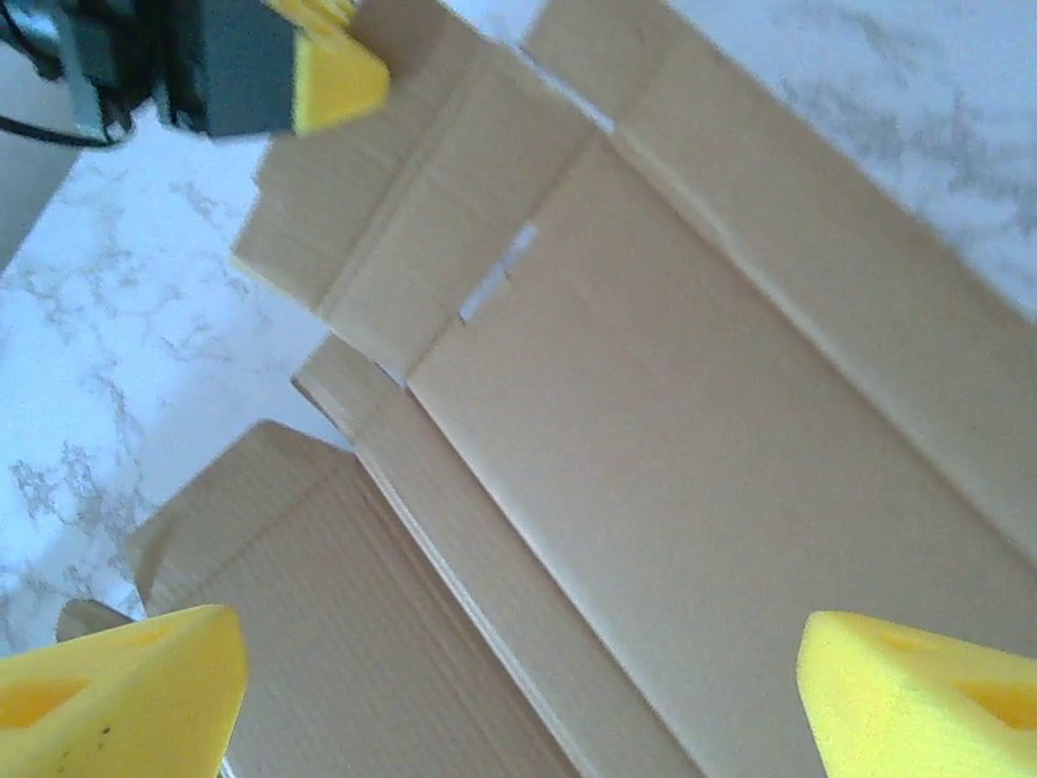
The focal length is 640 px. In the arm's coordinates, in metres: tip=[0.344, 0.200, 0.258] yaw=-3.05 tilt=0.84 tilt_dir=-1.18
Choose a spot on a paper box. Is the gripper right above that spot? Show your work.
Paper box: at (681, 456)
Where the gripper would land: (666, 637)
Error right in the image ~ 0.014 m
Error up in the image ~ 0.070 m
Image right, in the arm's axes = (cos(yaw), sin(yaw)) = (cos(-3.05), sin(-3.05)) = (-0.996, -0.091)
Image up, in the arm's axes = (-sin(yaw), cos(yaw)) = (0.091, -0.996)
Move = error right * image right + error up * image up = 0.014 * (-0.996, -0.091) + 0.070 * (0.091, -0.996) = (-0.008, -0.071) m
Target = tip + move = (0.344, 0.200) + (-0.008, -0.071) = (0.336, 0.129) m
Distance to move = sqrt((-0.008)**2 + (-0.071)**2) = 0.071 m
Lined up (within 0.02 m)? 0.071 >= 0.02, so no
